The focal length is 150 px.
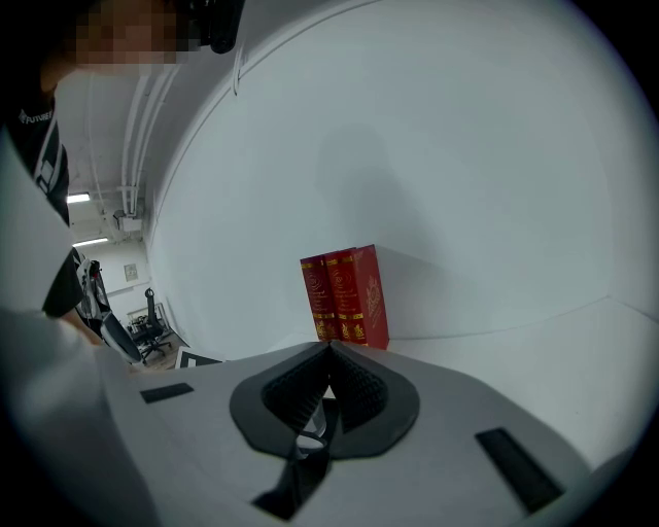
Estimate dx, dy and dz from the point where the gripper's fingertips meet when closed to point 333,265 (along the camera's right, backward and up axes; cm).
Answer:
(1.4, -13.8, 5.1)

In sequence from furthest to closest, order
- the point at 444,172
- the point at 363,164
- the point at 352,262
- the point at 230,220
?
1. the point at 230,220
2. the point at 363,164
3. the point at 444,172
4. the point at 352,262

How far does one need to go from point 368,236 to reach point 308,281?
197 mm

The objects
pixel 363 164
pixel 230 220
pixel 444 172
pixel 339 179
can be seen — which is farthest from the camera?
pixel 230 220

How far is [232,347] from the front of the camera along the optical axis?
84.3cm

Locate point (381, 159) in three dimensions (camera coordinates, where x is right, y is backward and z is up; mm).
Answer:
(127, -324, 254)

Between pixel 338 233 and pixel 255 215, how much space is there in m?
0.336

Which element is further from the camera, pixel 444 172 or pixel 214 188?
pixel 214 188

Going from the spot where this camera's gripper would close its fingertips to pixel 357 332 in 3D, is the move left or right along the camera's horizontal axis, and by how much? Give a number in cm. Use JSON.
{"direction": "right", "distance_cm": 5.5}

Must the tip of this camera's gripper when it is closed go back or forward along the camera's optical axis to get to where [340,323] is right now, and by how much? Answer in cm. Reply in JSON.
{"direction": "forward", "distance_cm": 15.5}

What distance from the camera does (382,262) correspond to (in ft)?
1.216

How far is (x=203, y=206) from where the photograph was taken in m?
0.724

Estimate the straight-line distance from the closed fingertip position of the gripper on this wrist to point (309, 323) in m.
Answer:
0.435

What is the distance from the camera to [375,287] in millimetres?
325

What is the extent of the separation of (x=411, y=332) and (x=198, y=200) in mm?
1238

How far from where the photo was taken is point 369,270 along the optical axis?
295mm

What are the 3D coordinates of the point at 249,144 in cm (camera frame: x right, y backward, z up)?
(-32.1, -50.0, 48.5)

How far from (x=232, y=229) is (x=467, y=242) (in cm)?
81.3

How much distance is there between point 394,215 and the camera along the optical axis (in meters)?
0.339

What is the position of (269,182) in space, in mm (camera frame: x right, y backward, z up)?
(-206, -483, 281)

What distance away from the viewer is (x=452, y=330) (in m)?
0.315

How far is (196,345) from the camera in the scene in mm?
1377

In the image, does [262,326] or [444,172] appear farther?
[262,326]

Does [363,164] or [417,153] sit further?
[363,164]

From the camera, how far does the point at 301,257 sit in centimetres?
47.5

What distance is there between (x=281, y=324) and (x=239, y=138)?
825 mm

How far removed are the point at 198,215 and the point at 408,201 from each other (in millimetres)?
1095
